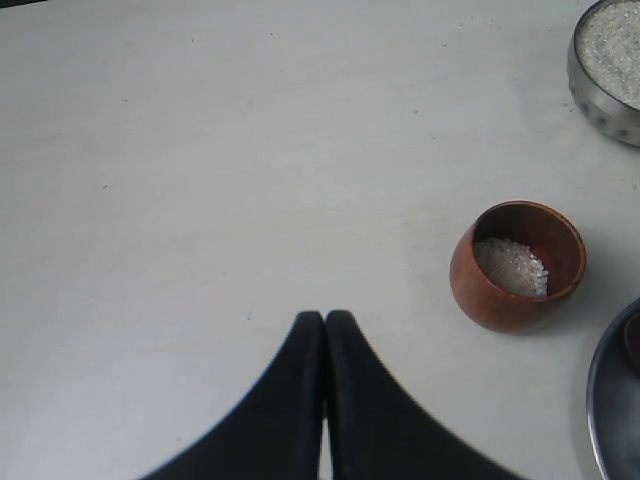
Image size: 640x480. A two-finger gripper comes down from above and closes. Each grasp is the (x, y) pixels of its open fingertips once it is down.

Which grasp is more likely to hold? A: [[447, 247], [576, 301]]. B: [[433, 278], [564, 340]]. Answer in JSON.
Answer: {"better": "A", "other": "slips"}

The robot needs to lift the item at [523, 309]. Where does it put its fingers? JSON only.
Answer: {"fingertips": [[444, 256], [557, 328]]}

